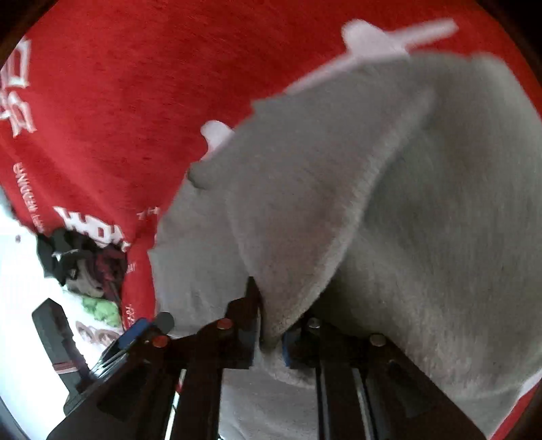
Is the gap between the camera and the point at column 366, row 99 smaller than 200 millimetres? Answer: Yes
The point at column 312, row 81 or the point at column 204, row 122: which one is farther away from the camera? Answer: The point at column 204, row 122
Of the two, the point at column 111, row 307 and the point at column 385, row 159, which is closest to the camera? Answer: The point at column 385, row 159
